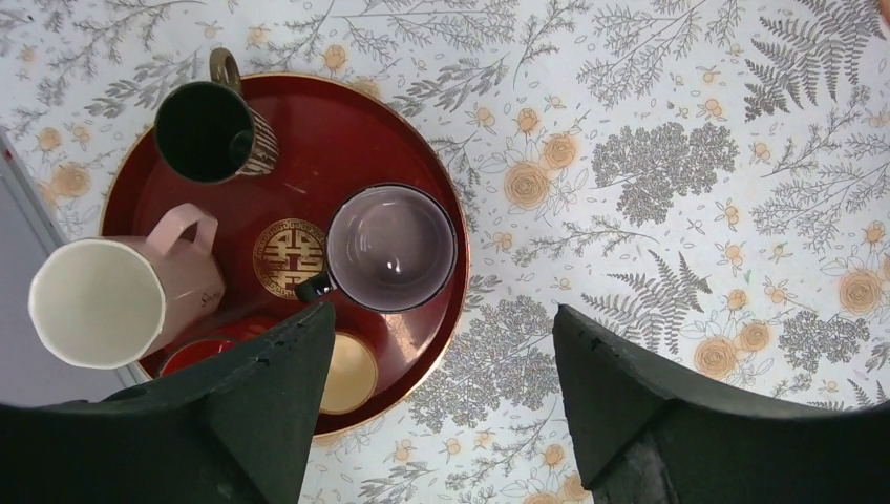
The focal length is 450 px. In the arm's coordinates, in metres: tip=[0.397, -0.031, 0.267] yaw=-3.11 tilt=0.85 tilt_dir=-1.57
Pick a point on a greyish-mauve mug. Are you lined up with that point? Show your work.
Greyish-mauve mug: at (390, 249)
Where the gripper would land if it went straight down: (437, 278)
Offset right in the picture ≈ -0.039 m
Offset up in the picture ≈ 0.019 m
Picture right, in the arm's axes = (cos(yaw), sin(yaw)) = (cos(-3.11), sin(-3.11)) = (-1.000, -0.032)
Picture up, in the arm's axes = (-sin(yaw), cos(yaw)) = (0.032, -1.000)
Move = offset right × picture right + offset up × picture up = -0.039 × (-1.000, -0.032) + 0.019 × (0.032, -1.000) = (0.040, -0.018) m
Goal = tip + move = (0.397, -0.031) + (0.040, -0.018) = (0.437, -0.049) m
Length of the move = √(0.040² + (-0.018)²) = 0.044 m
Lined up (within 0.02 m)? 0.044 ≥ 0.02, so no
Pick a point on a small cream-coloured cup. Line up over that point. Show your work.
Small cream-coloured cup: at (351, 383)
Where the gripper would land if it went straight down: (437, 278)
Offset right in the picture ≈ -0.067 m
Offset up in the picture ≈ -0.083 m
Picture right, in the arm's axes = (cos(yaw), sin(yaw)) = (cos(-3.11), sin(-3.11)) = (-1.000, -0.032)
Picture up, in the arm's axes = (-sin(yaw), cos(yaw)) = (0.032, -1.000)
Move = offset right × picture right + offset up × picture up = -0.067 × (-1.000, -0.032) + (-0.083) × (0.032, -1.000) = (0.064, 0.085) m
Goal = tip + move = (0.397, -0.031) + (0.064, 0.085) = (0.461, 0.054) m
Length of the move = √(0.064² + 0.085²) = 0.106 m
Lined up before moving (within 0.02 m)? 0.106 ≥ 0.02, so no
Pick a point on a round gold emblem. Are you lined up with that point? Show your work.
Round gold emblem: at (289, 249)
Where the gripper would land if it went straight down: (437, 278)
Offset right in the picture ≈ -0.128 m
Offset up in the picture ≈ 0.019 m
Picture right, in the arm's axes = (cos(yaw), sin(yaw)) = (cos(-3.11), sin(-3.11)) = (-1.000, -0.032)
Picture up, in the arm's axes = (-sin(yaw), cos(yaw)) = (0.032, -1.000)
Move = offset right × picture right + offset up × picture up = -0.128 × (-1.000, -0.032) + 0.019 × (0.032, -1.000) = (0.129, -0.015) m
Goal = tip + move = (0.397, -0.031) + (0.129, -0.015) = (0.526, -0.046) m
Length of the move = √(0.129² + (-0.015)²) = 0.130 m
Lined up (within 0.02 m)? 0.130 ≥ 0.02, so no
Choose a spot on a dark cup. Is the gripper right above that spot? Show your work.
Dark cup: at (214, 137)
Where the gripper would land if it went straight down: (437, 278)
Offset right in the picture ≈ -0.171 m
Offset up in the picture ≈ 0.105 m
Picture right, in the arm's axes = (cos(yaw), sin(yaw)) = (cos(-3.11), sin(-3.11)) = (-1.000, -0.032)
Picture up, in the arm's axes = (-sin(yaw), cos(yaw)) = (0.032, -1.000)
Move = offset right × picture right + offset up × picture up = -0.171 × (-1.000, -0.032) + 0.105 × (0.032, -1.000) = (0.174, -0.100) m
Goal = tip + move = (0.397, -0.031) + (0.174, -0.100) = (0.571, -0.131) m
Length of the move = √(0.174² + (-0.100)²) = 0.201 m
Lined up (within 0.02 m)? 0.201 ≥ 0.02, so no
